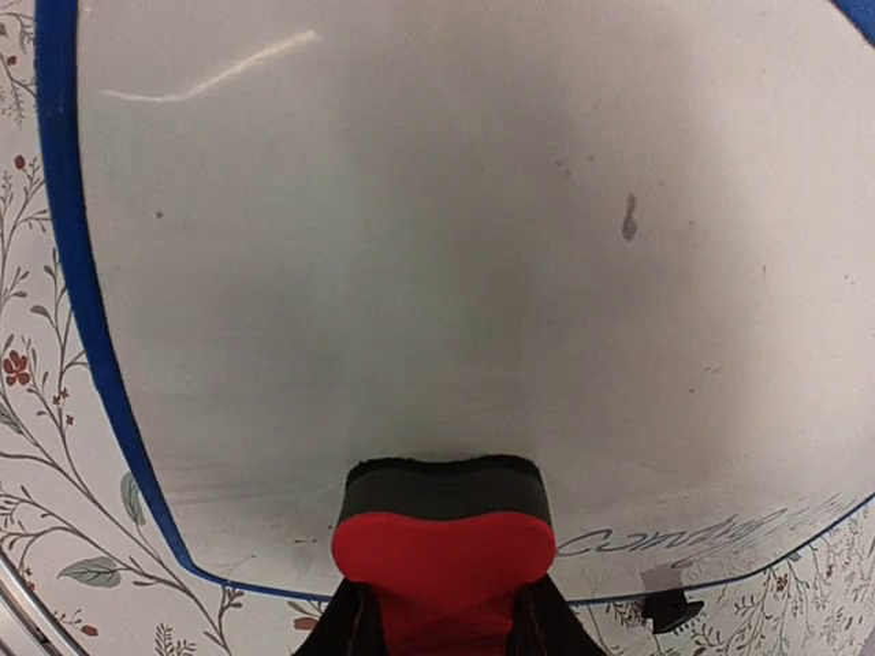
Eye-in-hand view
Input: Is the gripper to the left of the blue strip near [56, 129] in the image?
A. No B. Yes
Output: A. No
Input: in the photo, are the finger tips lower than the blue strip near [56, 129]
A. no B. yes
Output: B. yes
